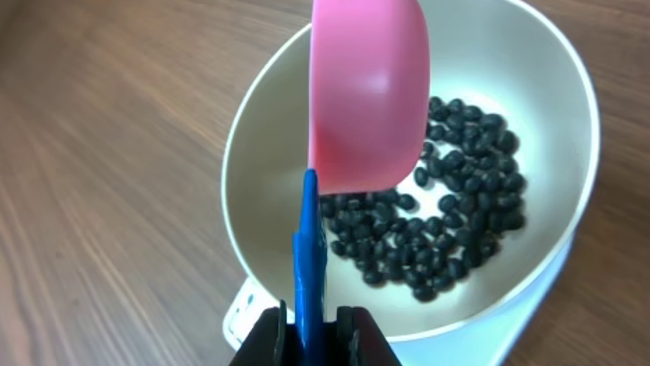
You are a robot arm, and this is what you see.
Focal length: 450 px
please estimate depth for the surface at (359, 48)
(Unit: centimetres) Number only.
12.4

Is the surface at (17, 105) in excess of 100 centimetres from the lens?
No

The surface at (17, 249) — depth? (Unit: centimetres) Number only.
47.6

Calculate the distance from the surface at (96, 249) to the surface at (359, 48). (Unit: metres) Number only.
0.380

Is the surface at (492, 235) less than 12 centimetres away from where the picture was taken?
No

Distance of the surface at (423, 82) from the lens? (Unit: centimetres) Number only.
13.1

